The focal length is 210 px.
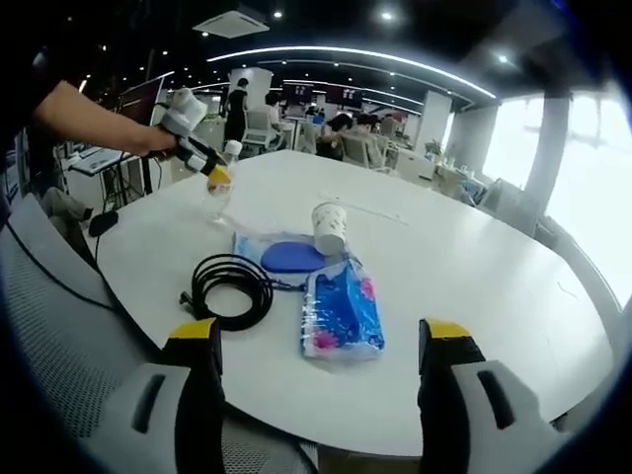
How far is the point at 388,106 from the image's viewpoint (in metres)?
4.635

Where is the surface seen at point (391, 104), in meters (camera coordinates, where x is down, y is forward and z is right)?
(-3.462, 4.596, 1.943)

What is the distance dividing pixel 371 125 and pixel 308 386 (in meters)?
2.441

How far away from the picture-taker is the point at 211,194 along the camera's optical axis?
0.367 meters

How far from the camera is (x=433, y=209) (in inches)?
29.93

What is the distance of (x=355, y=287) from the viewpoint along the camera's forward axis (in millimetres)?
273

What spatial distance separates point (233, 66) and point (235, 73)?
10.38 inches

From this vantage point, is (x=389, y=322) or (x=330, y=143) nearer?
(x=389, y=322)

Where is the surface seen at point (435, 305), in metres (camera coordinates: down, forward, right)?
(0.129, 0.313, 0.207)

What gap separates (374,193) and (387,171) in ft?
5.653

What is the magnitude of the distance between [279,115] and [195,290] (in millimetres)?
3153

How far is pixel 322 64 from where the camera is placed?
13.504 ft

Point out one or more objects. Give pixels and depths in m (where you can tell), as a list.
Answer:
- cable (232,286)
- round white table (474,286): 0.370 m

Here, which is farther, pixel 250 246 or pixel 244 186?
pixel 244 186

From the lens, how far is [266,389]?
6.72 inches

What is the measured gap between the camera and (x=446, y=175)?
2757mm

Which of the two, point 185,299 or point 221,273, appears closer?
point 185,299

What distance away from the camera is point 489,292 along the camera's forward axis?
0.355 m
